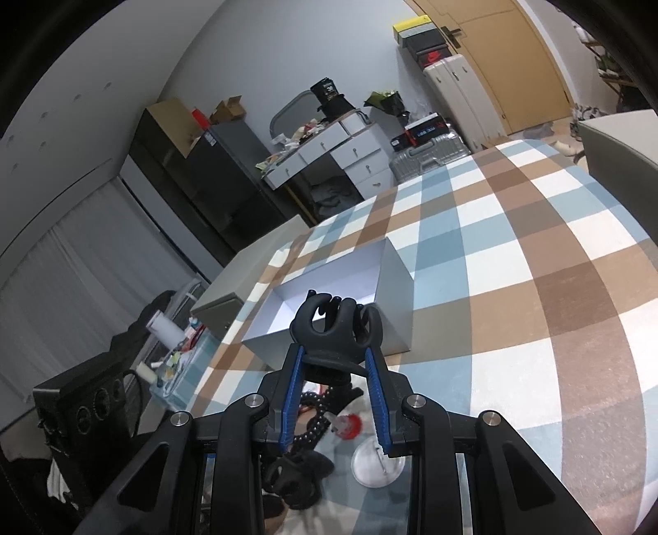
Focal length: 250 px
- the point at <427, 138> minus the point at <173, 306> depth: -0.45 meters
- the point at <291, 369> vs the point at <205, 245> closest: the point at <291, 369>
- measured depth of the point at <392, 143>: 1.38 meters
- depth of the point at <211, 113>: 1.97 meters
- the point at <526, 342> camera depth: 0.14 meters
